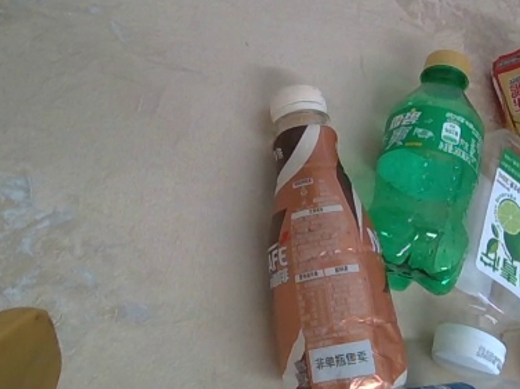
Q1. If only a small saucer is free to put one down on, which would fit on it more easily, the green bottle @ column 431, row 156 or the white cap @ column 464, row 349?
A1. the white cap

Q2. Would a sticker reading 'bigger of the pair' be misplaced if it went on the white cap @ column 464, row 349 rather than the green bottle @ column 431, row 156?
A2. yes

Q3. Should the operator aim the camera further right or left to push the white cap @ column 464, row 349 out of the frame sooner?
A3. left

